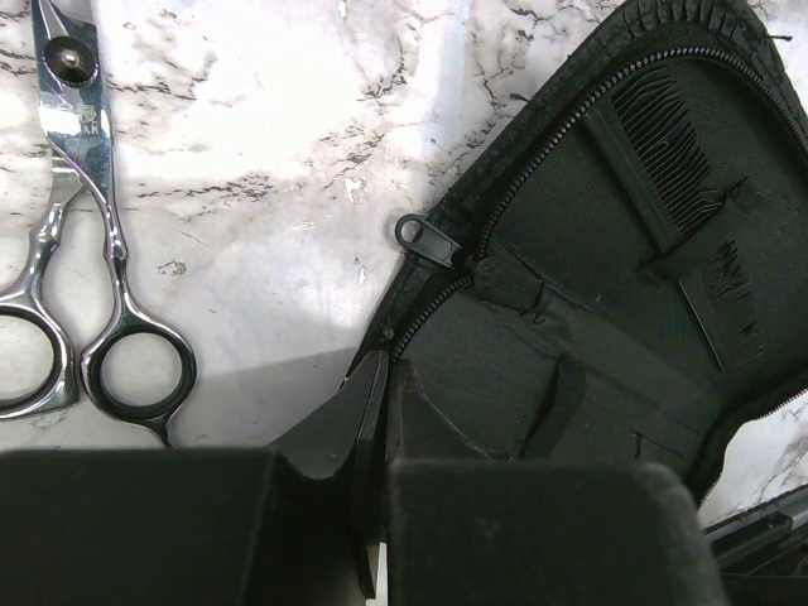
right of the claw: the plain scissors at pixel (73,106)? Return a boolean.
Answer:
false
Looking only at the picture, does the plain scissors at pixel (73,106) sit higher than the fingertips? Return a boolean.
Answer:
true
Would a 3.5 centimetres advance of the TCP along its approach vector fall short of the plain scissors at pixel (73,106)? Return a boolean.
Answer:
false
